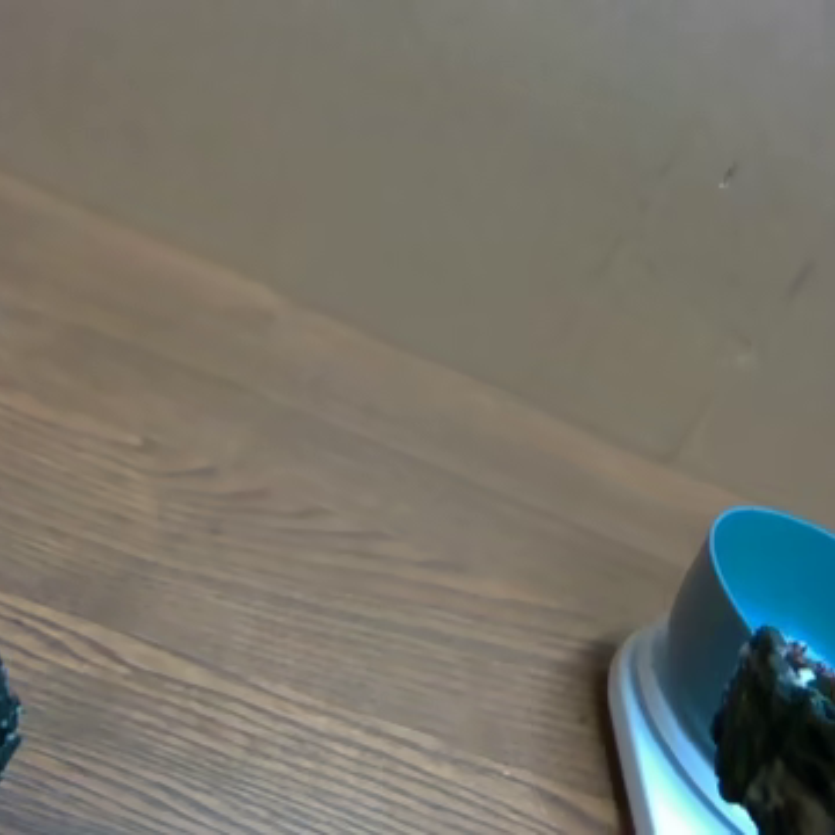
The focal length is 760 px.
Q1. Would lining up on the blue bowl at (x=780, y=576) mean heading right? Answer yes or no.
A1. Yes

Q2. Looking down the gripper's axis, how far ahead of the tips is the blue bowl?
A2. About 25 cm

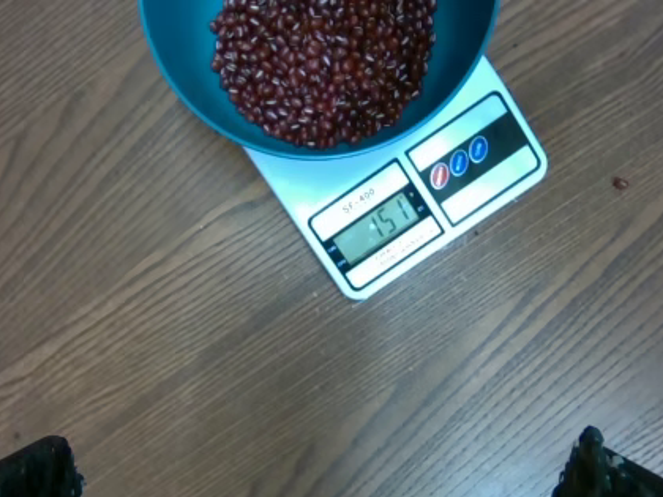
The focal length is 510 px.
Q3. Would lining up on the blue bowl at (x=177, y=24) mean heading right? Answer yes or no.
A3. No

Q4. Looking down the gripper's axis, how far ahead of the tips is the blue bowl?
A4. About 23 cm

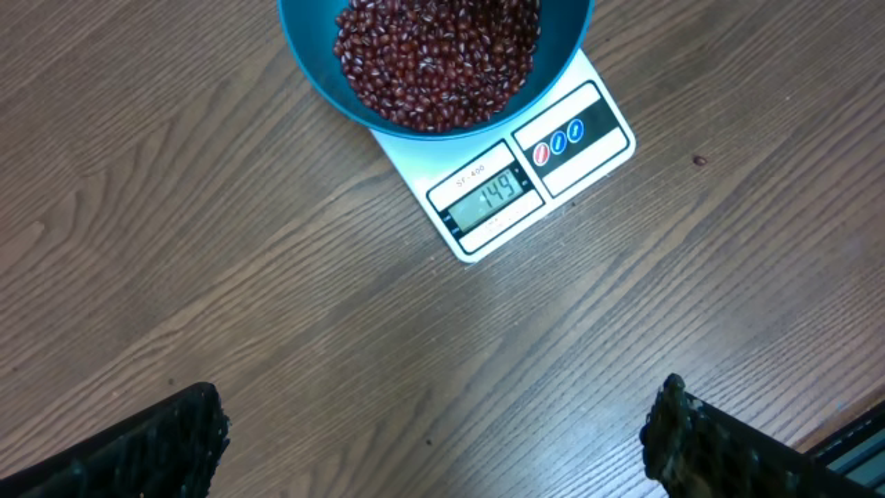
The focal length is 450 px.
Q5. Would lining up on the blue bowl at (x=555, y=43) mean heading right? Answer yes or no.
A5. Yes

Q6. Looking down the gripper's axis, how far ahead of the tips is the white scale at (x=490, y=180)?
A6. About 24 cm

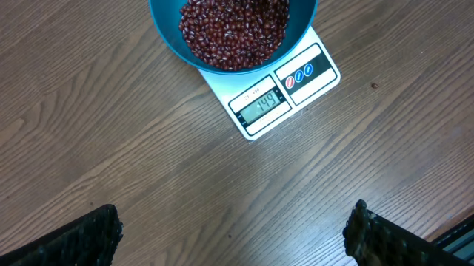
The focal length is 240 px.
Q7. Would lining up on the white scale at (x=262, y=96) mean heading right? Answer yes or no.
A7. Yes

Q8. Looking down the gripper's axis, how far ahead of the tips is the white scale?
A8. About 24 cm

